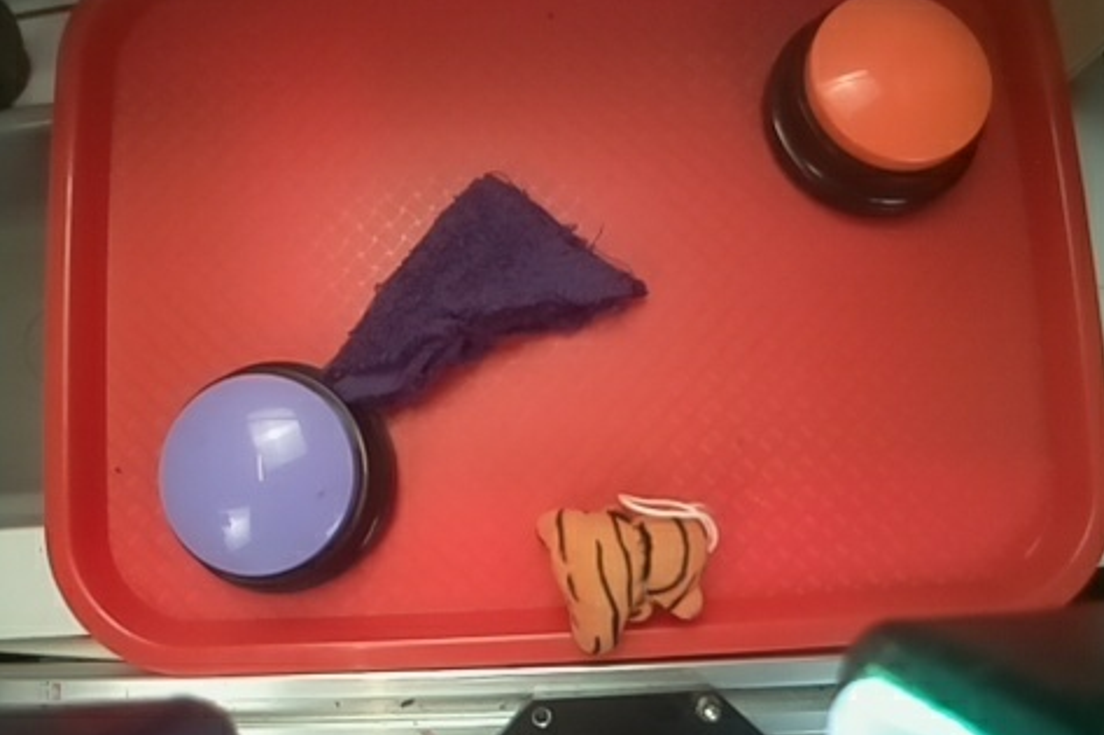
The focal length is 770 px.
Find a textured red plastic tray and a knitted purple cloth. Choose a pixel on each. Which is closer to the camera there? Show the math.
Textured red plastic tray: at (972, 365), depth ~ 30.4 cm
Knitted purple cloth: at (463, 306), depth ~ 27.3 cm
Compare the depths: 27.3 < 30.4
Closer to the camera: knitted purple cloth
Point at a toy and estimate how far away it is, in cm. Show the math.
Pixel: (626, 563)
Edge pixels: (561, 589), (718, 536)
Span in the image = sqrt((718 - 561)**2 + (589 - 536)**2) = 166 px
Real span ~ 5.9 cm
Distance from the camera = focal length * real span / span in the image = 770 * 5.9 / 166 = 27.4 cm
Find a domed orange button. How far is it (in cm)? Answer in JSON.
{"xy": [895, 89], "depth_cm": 27.7}
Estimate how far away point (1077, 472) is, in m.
0.293
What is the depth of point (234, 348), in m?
0.298
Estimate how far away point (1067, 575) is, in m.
0.285
